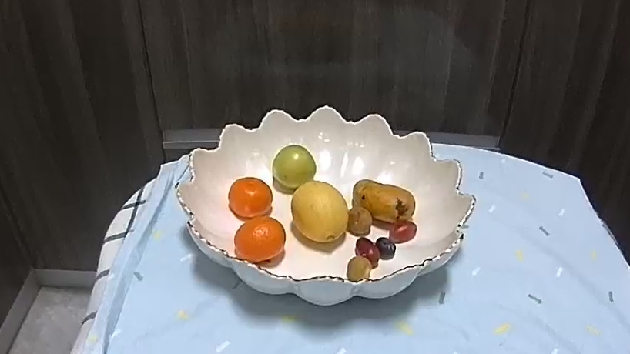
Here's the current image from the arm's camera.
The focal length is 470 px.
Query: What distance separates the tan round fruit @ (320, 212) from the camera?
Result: Around 43.7 centimeters.
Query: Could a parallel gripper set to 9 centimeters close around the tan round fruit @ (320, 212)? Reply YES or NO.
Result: YES.
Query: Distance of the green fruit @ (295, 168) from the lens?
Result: Around 50.9 centimeters.
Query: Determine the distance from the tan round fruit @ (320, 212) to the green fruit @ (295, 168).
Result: Around 9.1 centimeters.
